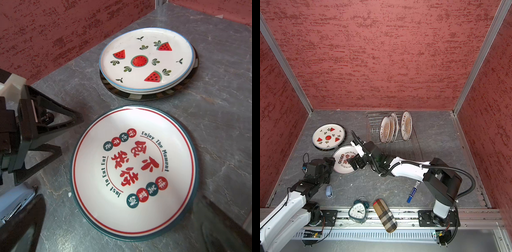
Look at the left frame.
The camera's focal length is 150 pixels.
From the hand's current position, the pale blue stapler located at (11,203) is to the left.
Before approaching the watermelon plate located at (146,59), the arm must first move 0.07 m to the right and 0.04 m up.
The watermelon plate located at (146,59) is at a depth of 0.35 m.
The pale blue stapler located at (11,203) is at a depth of 0.23 m.
